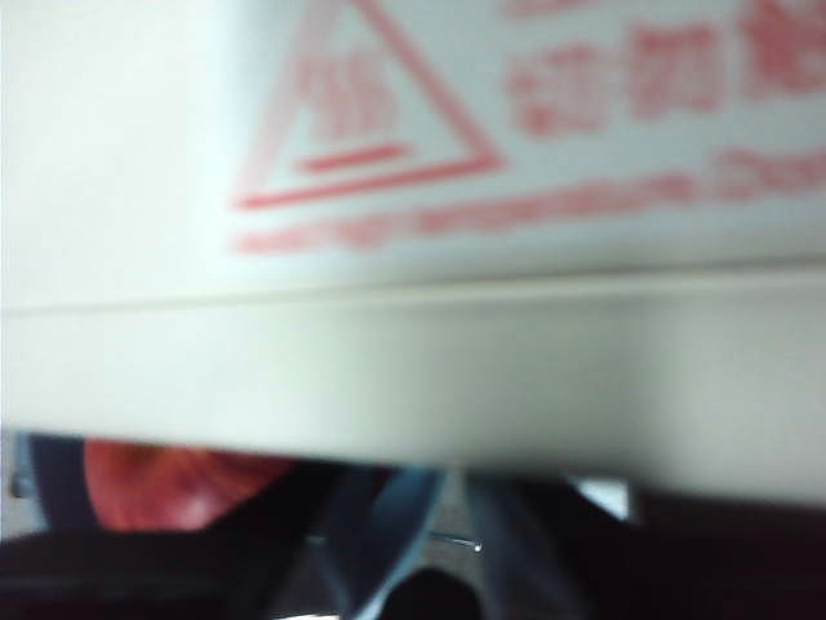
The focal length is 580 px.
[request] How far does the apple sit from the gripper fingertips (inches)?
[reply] Roughly 3.0 inches.
